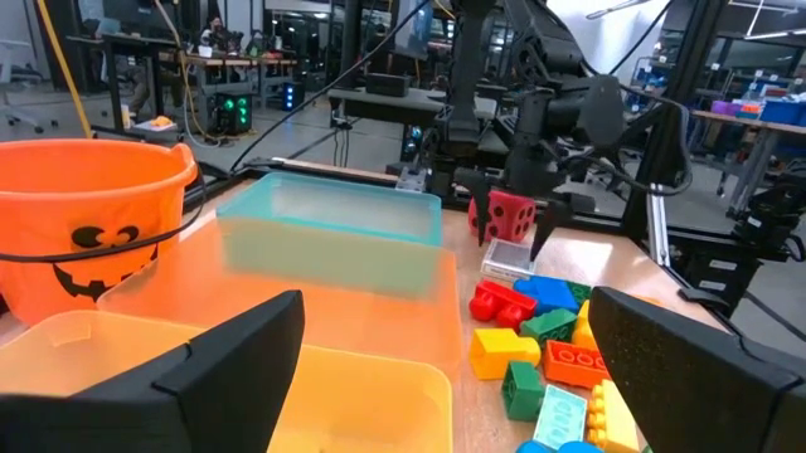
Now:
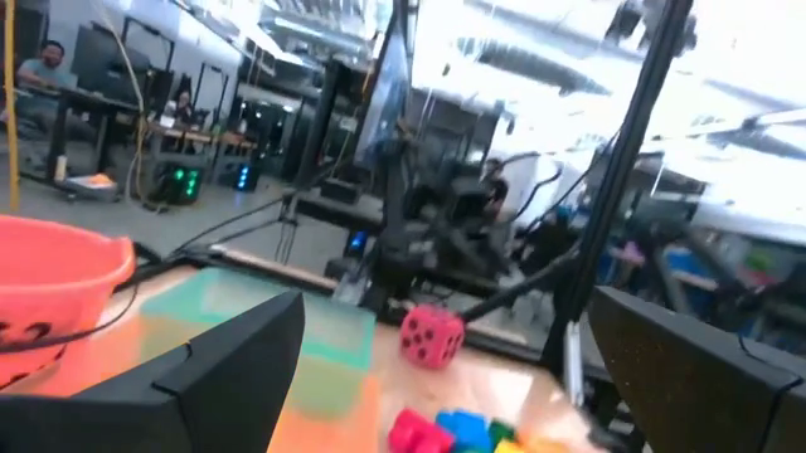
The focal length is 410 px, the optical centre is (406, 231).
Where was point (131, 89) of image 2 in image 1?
[164, 23]
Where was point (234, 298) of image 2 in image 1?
[303, 201]
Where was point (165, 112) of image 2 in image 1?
[201, 42]
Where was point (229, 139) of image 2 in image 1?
[268, 58]
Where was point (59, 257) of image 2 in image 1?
[132, 171]
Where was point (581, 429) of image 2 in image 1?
[669, 287]
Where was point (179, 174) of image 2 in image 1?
[229, 103]
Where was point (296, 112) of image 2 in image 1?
[328, 18]
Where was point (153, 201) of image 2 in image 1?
[212, 135]
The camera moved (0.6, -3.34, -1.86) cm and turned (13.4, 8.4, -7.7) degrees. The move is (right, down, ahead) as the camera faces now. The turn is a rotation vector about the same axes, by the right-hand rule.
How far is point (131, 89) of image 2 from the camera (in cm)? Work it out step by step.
In image 1: (164, 23)
Lens distortion: small
With the camera's turn undone = (164, 23) rotated by (-13.4, -8.4, 7.7) degrees = (129, 86)
Disparity in y = 86 - 89 = -3 px, too small to triangulate
Estimated depth ≈ 400.2 cm
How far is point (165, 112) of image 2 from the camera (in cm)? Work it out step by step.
In image 1: (201, 42)
Lens distortion: small
With the camera's turn undone = (201, 42) rotated by (-13.4, -8.4, 7.7) degrees = (163, 110)
Disparity in x = 163 - 165 = -2 px, too small to triangulate
Estimated depth ≈ 437.7 cm
